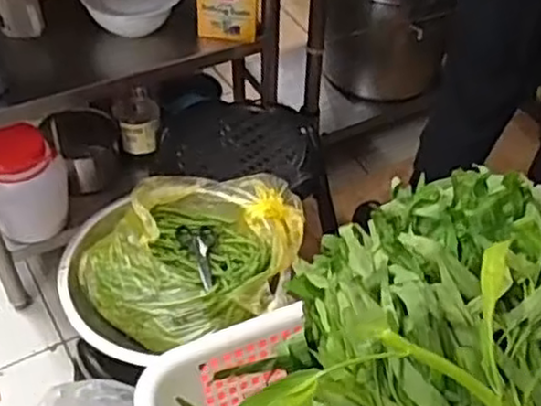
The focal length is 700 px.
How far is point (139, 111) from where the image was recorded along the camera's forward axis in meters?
1.647

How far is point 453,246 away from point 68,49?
1080mm

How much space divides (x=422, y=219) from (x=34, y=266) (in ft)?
4.097

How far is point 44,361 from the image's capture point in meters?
1.522

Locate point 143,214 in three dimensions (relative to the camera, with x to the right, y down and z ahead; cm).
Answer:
(-18.1, 2.0, 104.0)

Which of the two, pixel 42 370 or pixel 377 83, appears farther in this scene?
pixel 377 83

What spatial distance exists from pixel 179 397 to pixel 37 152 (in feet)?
2.928

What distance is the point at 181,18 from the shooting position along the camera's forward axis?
1453 mm

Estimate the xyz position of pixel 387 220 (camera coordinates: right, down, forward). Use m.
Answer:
(0.109, 0.018, 0.644)

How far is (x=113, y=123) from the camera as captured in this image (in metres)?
1.633

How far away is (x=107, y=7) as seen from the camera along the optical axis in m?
1.387

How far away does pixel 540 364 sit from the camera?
1.848ft

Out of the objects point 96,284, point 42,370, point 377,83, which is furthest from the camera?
point 377,83

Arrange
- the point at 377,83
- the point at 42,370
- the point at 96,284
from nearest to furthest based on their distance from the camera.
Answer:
the point at 96,284 → the point at 42,370 → the point at 377,83

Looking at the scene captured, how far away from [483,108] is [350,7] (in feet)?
1.971

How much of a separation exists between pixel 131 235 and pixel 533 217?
0.607 meters

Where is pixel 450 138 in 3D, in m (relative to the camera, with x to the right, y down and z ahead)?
(0.343, -0.119, 1.328)

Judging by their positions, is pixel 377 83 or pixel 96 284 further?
pixel 377 83

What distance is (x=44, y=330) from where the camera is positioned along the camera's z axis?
158.1 cm

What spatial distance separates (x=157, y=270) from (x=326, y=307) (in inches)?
18.45

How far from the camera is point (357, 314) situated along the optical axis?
0.543m

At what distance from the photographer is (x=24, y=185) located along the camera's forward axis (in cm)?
142.9
